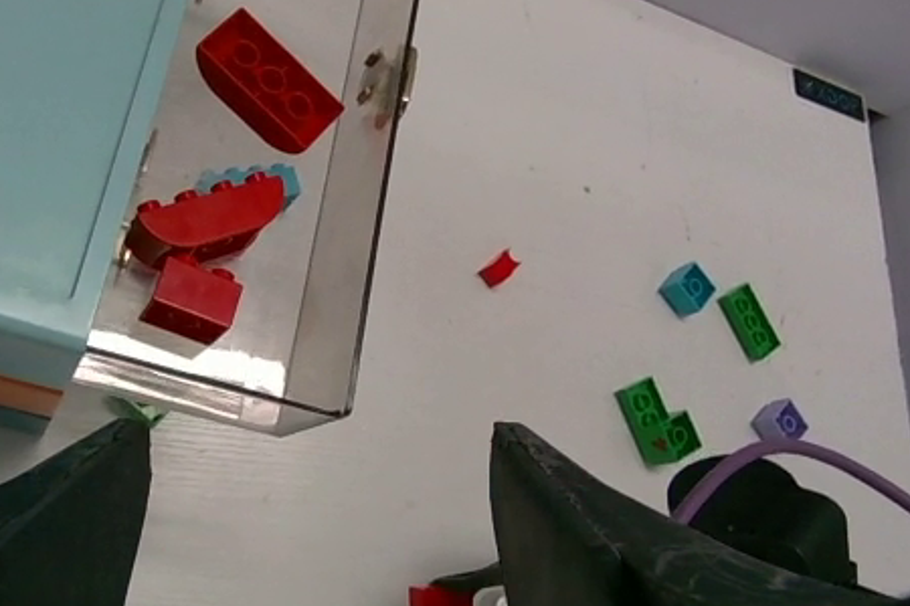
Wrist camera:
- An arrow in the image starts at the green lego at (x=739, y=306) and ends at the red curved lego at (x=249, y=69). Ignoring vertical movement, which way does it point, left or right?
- Left
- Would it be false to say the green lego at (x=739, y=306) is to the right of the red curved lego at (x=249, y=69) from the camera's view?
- No
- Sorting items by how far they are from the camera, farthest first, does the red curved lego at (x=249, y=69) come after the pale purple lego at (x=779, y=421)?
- Yes
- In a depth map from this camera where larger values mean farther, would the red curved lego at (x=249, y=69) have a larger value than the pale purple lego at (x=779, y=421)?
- No
